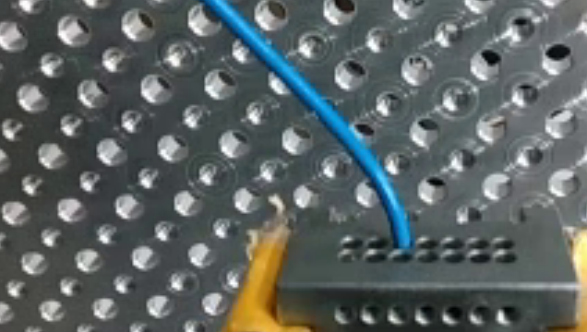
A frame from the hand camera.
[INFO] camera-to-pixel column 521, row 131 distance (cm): 24
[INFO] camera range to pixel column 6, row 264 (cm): 31
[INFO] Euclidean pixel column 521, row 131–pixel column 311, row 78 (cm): 6
